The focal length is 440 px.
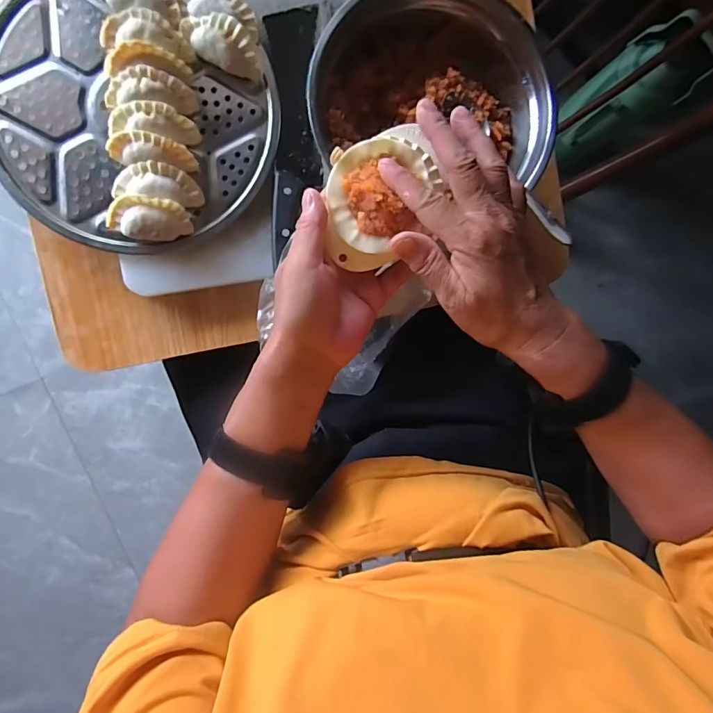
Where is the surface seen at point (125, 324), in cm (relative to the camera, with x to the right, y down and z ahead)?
(-23.5, -3.3, 45.1)

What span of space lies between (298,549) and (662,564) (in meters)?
0.269

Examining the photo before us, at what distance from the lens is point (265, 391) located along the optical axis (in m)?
0.298

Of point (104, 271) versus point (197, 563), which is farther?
point (104, 271)

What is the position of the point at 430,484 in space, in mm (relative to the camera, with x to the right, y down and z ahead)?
(58, 99, 345)

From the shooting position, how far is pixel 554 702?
0.206 m

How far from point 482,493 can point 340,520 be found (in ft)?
0.360

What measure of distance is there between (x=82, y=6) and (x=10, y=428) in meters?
0.865

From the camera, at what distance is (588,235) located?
116.9 centimetres

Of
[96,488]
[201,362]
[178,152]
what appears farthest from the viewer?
[96,488]

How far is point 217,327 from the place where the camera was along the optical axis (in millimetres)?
463

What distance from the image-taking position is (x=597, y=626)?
0.740 ft

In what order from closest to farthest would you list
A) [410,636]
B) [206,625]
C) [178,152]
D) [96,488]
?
[410,636] < [206,625] < [178,152] < [96,488]

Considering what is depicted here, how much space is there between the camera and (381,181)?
0.976 feet

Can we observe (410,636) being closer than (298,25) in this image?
Yes

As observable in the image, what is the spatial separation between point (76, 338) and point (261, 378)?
265mm

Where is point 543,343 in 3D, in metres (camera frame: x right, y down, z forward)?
(0.123, -0.008, 0.292)

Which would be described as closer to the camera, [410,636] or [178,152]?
[410,636]

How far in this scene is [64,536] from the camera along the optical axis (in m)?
0.989

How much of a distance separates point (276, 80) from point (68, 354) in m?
0.341

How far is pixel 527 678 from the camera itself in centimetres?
21.7

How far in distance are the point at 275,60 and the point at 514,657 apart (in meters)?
0.516

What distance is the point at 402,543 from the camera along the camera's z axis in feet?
1.039
